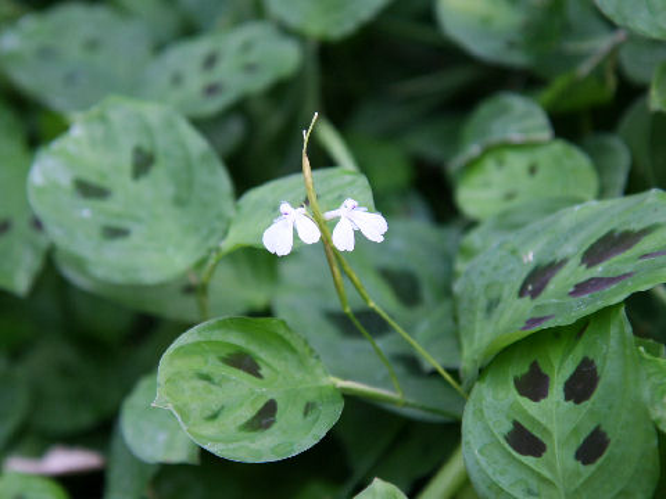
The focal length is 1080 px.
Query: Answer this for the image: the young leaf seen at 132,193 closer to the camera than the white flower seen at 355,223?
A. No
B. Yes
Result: A. No
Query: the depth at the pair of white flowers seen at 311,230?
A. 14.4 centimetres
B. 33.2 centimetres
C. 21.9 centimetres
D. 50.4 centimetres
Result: B. 33.2 centimetres
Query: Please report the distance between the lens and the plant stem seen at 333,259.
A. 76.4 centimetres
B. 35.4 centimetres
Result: B. 35.4 centimetres
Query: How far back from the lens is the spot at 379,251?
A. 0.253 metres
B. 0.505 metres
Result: B. 0.505 metres
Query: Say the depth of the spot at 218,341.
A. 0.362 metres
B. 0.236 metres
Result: A. 0.362 metres
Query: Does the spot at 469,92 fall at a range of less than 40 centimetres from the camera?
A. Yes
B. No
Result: B. No
